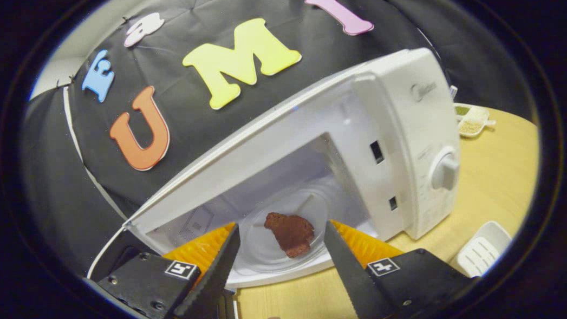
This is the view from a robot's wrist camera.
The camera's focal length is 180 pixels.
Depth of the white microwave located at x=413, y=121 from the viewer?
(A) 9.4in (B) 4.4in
B
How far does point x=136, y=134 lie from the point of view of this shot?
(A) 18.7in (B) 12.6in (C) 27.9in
A
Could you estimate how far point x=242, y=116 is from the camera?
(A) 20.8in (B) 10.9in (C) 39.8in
A
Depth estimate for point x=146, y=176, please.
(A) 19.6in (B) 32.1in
A
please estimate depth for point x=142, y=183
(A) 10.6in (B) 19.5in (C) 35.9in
B
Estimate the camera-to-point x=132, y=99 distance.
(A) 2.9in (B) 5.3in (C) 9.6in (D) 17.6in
D
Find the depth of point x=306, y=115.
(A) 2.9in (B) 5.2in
B
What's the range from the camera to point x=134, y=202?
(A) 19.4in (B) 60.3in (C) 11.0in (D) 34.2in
A
